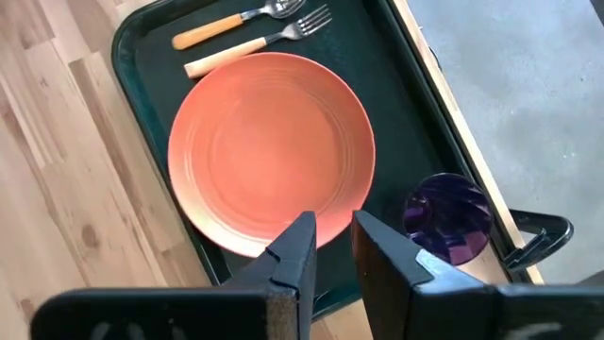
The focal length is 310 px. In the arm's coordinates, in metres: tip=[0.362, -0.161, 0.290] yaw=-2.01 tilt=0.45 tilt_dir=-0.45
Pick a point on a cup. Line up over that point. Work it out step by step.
Cup: pixel (448, 219)
Going straight down, the gripper lands at: (315, 205)
Gap right in the image ≈ 0.166 m
Gap up in the image ≈ -0.018 m
Image right, in the arm's axes = (cos(yaw), sin(yaw)) = (cos(-2.01), sin(-2.01)) = (-0.425, -0.905)
Image up, in the arm's axes = (-sin(yaw), cos(yaw)) = (0.905, -0.425)
Move = gap right · image right + gap up · image up = 0.166 · (-0.425, -0.905) + (-0.018) · (0.905, -0.425) = (-0.087, -0.143) m
Goal = tip + move = (0.362, -0.161) + (-0.087, -0.143) = (0.275, -0.304) m
Length of the move = √((-0.087)² + (-0.143)²) = 0.167 m
Lined up to begin with (within 0.02 m)? 0.167 ≥ 0.02, so no
